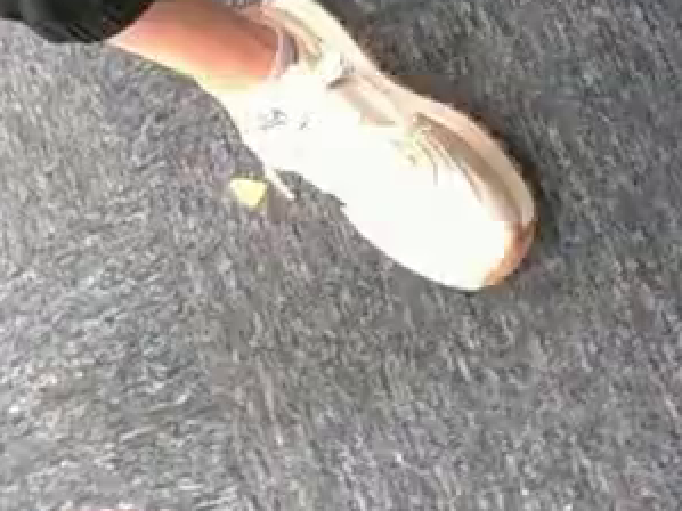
So which is further, pixel (x=623, y=7) or pixel (x=299, y=503)? Tell me briefly.
Answer: pixel (x=299, y=503)
So which is further, pixel (x=516, y=414) or pixel (x=92, y=242)? Tell me briefly.
Answer: pixel (x=92, y=242)
What's the camera's distance to pixel (x=404, y=165)? Report lengths in meters. Tell me briefly.
Answer: About 0.581 meters.
please estimate depth for pixel (x=562, y=445)
Report lengths in meters. Tell me briefly.
Answer: 0.611 meters or so.
I'd like the distance from the camera to pixel (x=443, y=12). Report lengths in meters. Tell me briefly.
Answer: About 0.634 meters from the camera.
